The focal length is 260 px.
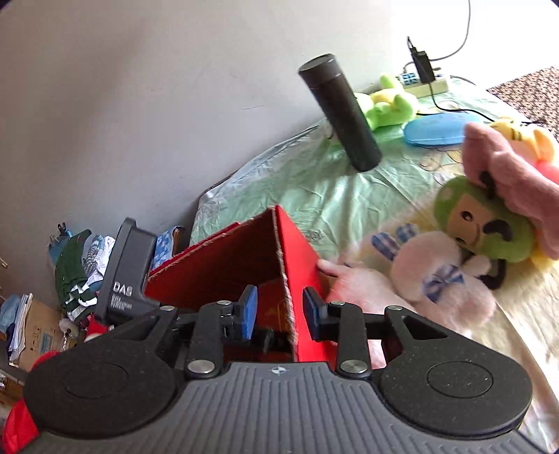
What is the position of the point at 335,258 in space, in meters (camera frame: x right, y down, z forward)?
(0.068, 0.037, 0.315)

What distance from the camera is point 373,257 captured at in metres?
0.28

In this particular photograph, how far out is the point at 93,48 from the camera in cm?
39.9

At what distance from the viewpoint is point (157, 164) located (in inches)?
25.96

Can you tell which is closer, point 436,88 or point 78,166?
point 436,88

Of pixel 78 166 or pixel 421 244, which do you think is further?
pixel 78 166

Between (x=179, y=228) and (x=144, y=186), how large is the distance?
7.20 inches

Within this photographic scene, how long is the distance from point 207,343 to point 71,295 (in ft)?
2.57

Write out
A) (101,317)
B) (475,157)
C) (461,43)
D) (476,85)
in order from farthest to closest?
1. (461,43)
2. (476,85)
3. (475,157)
4. (101,317)

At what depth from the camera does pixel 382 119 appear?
0.41 m

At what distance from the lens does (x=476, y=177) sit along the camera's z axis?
7.16 inches

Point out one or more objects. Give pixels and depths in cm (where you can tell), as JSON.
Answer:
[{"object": "black flask", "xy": [340, 112], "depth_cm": 32.2}, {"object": "pink plush", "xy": [506, 175]}, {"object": "pale green sheet", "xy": [297, 182], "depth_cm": 45.4}, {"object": "green plush doll", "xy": [485, 227], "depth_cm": 17.4}, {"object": "white plush rabbit", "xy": [440, 275], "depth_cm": 18.8}]

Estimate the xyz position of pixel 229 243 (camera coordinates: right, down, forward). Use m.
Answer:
(-0.059, 0.018, 0.292)

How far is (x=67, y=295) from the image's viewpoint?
55.3 cm

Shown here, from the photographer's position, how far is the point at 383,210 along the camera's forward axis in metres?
0.32

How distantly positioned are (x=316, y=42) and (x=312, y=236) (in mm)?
447

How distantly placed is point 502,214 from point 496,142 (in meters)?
0.06

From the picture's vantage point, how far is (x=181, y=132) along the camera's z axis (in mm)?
607
